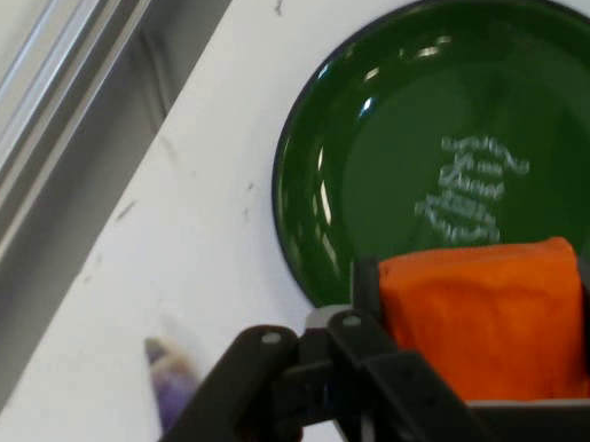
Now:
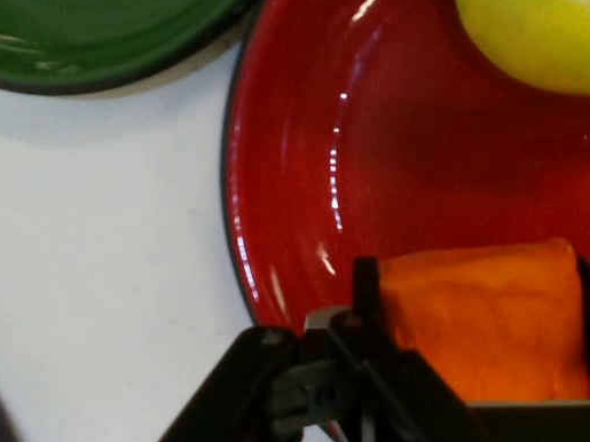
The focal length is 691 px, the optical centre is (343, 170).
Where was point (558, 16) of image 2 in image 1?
out of view
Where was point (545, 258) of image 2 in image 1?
moved
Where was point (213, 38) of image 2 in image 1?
hidden
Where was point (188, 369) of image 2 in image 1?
out of view
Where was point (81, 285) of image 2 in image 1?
out of view
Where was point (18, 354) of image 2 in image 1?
out of view
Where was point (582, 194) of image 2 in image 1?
out of view
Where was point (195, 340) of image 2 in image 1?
out of view
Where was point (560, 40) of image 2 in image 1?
out of view
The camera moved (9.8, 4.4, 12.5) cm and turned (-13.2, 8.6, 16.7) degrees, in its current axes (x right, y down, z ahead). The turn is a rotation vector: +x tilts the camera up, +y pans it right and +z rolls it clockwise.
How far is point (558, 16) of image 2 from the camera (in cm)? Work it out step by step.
In image 1: out of view, so can't triangulate
Depth by eye ~ 18.8 cm
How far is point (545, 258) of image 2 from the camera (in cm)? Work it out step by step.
In image 1: it moved, so can't triangulate
Depth by eye ~ 16.4 cm
